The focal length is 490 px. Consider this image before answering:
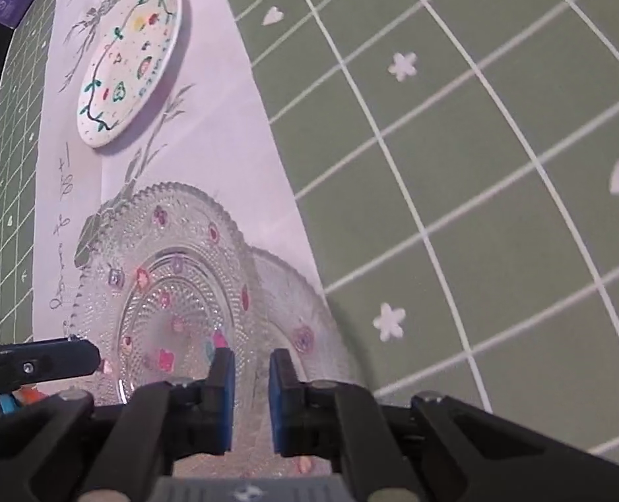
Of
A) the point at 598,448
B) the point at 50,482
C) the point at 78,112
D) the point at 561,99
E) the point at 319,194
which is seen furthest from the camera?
the point at 78,112

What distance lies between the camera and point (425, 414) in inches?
3.32

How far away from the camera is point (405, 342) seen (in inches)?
6.90

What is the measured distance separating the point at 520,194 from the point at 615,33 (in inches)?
2.86

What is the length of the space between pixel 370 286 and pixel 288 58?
0.13 metres

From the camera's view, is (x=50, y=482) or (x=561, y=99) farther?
(x=561, y=99)

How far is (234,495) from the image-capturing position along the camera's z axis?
58 mm

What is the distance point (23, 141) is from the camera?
52.4 cm

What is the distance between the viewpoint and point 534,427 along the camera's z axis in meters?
0.14

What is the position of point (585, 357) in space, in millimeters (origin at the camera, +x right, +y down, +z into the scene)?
(87, 33, 134)

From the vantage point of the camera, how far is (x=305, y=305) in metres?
0.19

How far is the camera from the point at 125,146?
0.34 m

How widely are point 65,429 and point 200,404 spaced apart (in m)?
0.03

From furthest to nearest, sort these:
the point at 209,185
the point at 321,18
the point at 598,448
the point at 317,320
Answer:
the point at 209,185
the point at 321,18
the point at 317,320
the point at 598,448

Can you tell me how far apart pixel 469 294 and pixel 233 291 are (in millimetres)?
83

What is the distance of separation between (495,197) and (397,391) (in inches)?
3.03

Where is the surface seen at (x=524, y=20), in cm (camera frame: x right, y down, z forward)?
(8.7, -8.9, 16.7)

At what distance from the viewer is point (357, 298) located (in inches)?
7.55

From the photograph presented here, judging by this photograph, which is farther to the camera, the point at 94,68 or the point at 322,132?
the point at 94,68

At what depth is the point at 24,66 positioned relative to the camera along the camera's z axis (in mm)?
632

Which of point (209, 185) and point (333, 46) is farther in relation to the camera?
point (209, 185)

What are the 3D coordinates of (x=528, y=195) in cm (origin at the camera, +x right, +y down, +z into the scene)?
(7.5, -1.8, 15.7)

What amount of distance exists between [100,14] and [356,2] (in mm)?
366
